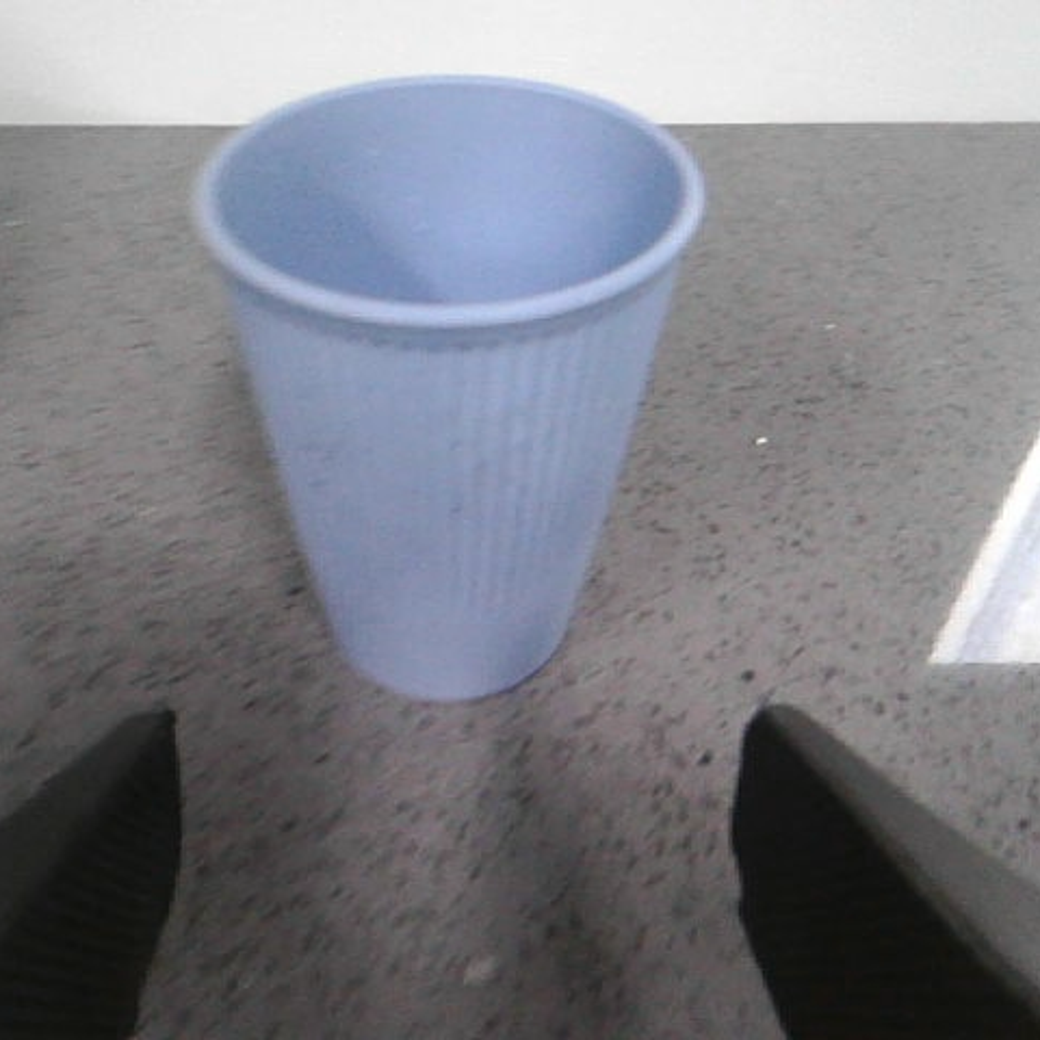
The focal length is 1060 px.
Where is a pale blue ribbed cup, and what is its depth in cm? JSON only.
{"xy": [447, 250], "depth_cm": 22.2}
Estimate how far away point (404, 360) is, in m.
0.153
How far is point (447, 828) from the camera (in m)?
0.208
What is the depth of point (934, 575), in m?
0.259
